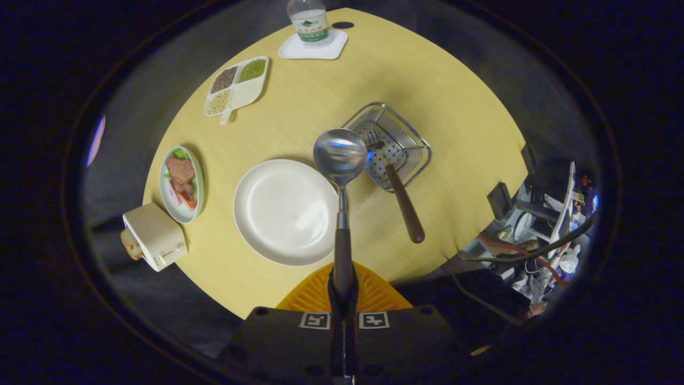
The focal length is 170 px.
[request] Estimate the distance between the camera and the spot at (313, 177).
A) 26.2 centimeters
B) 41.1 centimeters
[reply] A
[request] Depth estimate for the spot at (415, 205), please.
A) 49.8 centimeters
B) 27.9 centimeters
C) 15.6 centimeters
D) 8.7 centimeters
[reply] B
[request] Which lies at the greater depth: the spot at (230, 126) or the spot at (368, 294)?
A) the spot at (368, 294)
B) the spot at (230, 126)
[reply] B
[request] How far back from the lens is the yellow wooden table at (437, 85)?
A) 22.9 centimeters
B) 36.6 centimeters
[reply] A
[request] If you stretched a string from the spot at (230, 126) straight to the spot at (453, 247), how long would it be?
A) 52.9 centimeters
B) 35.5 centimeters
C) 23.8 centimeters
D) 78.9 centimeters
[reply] A
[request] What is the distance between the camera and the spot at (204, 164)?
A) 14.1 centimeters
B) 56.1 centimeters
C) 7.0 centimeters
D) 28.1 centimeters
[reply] D
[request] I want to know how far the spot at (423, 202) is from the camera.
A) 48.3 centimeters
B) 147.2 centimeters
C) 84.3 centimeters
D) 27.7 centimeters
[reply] D
